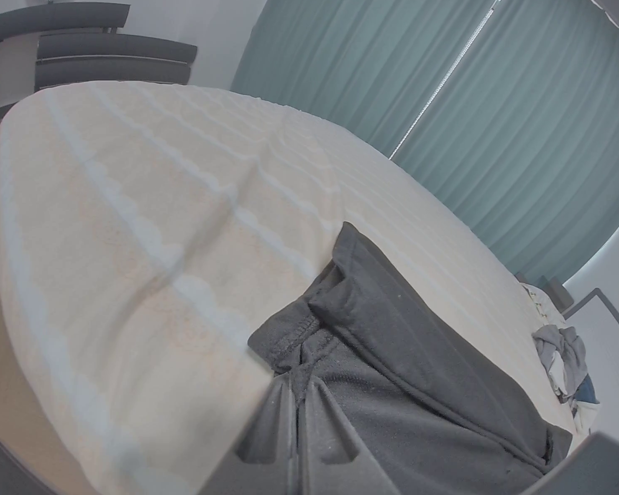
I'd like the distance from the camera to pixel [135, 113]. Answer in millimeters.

about 214 millimeters

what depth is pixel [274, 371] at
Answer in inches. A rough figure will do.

about 4 inches

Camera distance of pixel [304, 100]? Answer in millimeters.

about 1698 millimeters

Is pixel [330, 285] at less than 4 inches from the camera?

nope

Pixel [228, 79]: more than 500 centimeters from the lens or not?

nope

